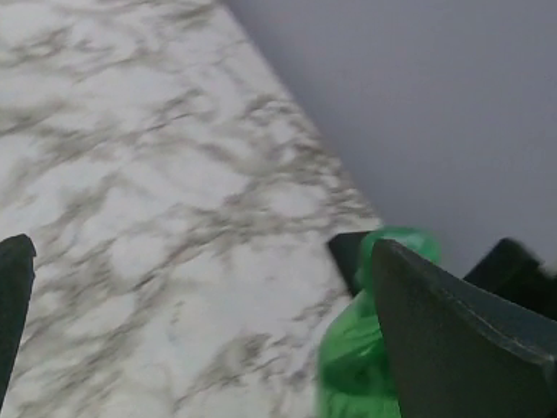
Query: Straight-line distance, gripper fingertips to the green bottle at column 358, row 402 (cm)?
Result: Roughly 14.5 cm.
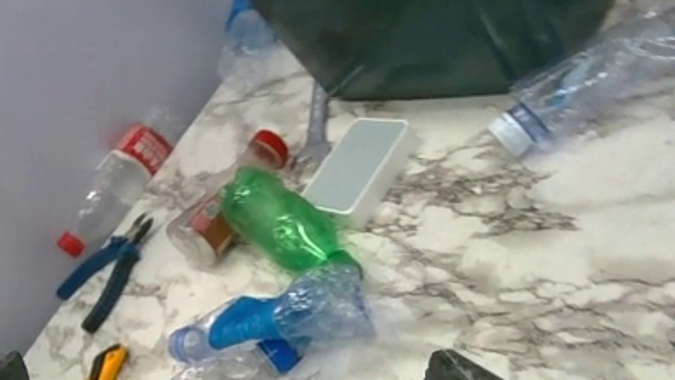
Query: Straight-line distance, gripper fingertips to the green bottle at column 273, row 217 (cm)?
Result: Roughly 42.5 cm.
